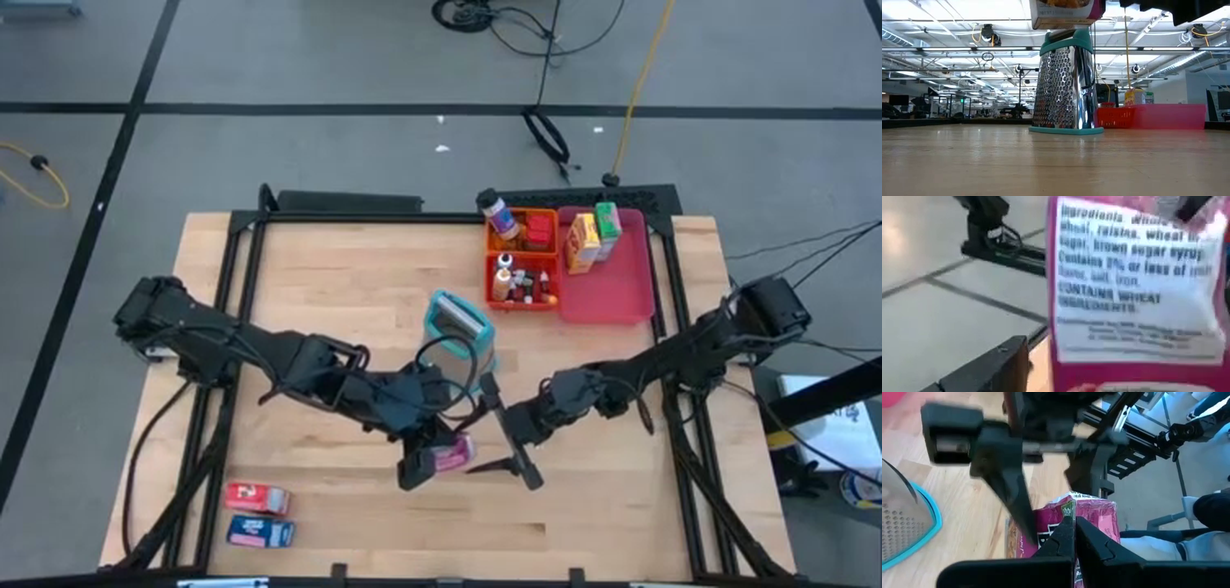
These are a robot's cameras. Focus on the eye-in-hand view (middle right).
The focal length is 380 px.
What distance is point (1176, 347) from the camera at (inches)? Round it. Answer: About 3 in.
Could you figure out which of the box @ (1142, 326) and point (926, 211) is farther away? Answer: Point (926, 211) is more distant.
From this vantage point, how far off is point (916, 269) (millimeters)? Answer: Somewhere near 2594 mm.
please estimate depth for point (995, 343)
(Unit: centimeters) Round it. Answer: It's roughly 188 cm from the lens.
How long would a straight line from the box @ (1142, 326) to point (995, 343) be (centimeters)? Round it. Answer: Close to 185 cm.
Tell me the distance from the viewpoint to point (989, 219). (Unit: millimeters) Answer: Around 676 mm.
